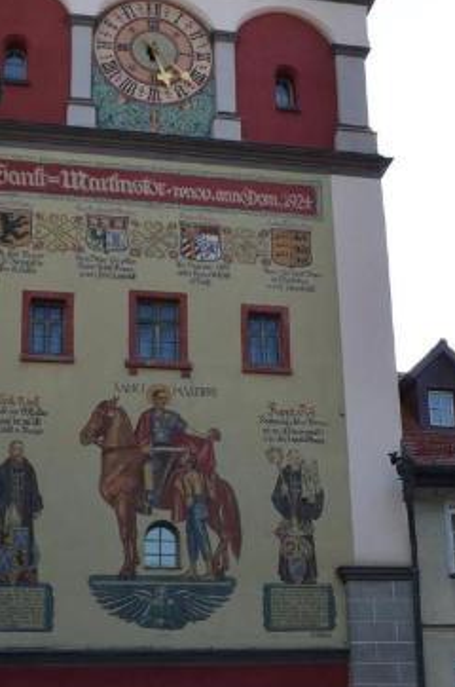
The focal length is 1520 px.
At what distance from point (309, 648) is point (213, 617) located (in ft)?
5.78

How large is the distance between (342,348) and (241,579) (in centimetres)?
495

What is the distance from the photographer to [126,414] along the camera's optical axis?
2682 cm

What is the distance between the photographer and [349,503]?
88.8ft

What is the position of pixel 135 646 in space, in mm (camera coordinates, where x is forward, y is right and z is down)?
(25270, -1529, 5028)

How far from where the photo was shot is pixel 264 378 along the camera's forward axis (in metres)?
27.7

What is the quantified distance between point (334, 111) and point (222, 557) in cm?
986

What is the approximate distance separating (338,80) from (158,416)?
856cm

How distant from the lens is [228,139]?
29433mm

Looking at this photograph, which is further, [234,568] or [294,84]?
[294,84]

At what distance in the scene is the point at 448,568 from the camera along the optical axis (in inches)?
1087

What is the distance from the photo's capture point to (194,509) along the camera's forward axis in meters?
26.3

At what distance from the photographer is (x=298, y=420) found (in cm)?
2758

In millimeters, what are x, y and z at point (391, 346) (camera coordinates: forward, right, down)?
(28522, 3078, 53)

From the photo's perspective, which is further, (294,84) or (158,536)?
(294,84)

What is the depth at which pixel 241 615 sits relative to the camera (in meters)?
25.9

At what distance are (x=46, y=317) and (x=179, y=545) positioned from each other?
478 centimetres

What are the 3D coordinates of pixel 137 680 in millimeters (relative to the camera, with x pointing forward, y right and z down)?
(25162, -1494, 5578)

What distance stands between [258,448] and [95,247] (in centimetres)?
475

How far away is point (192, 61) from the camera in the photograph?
3051 centimetres
